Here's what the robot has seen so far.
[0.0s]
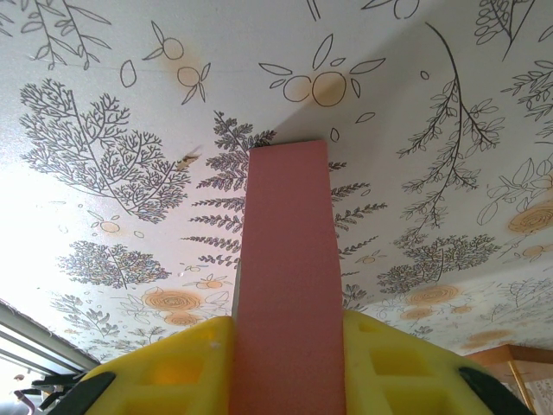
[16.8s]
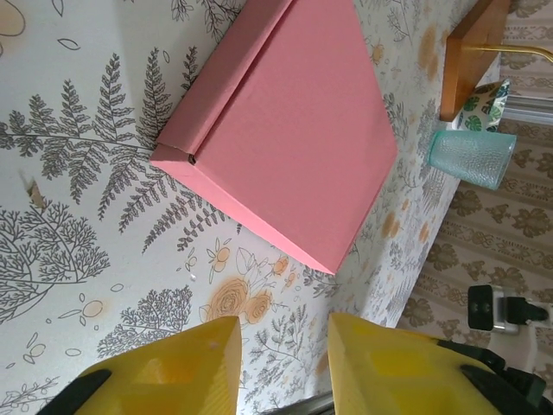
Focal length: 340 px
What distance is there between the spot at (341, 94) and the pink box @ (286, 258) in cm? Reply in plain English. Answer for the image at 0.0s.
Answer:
About 5.6 cm.
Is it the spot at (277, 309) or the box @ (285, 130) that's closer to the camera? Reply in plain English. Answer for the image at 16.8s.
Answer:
the box @ (285, 130)
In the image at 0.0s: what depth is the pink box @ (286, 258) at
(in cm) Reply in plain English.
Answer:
9.3 cm, roughly.
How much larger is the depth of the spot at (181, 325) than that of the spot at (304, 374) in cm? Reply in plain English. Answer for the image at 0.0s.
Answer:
It's 21.0 cm deeper.
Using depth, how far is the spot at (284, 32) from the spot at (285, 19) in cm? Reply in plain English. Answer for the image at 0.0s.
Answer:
It comes to 0.3 cm.
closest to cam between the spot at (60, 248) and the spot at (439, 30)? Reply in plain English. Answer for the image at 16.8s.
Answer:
The nearer one is the spot at (60, 248).
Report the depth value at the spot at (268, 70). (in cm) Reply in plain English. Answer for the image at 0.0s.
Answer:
Looks like 10.0 cm.
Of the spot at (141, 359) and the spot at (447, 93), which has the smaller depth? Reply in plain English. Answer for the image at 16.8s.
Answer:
The spot at (141, 359) is nearer the lens.
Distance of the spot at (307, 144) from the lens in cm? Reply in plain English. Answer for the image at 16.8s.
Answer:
Approximately 19.9 cm.
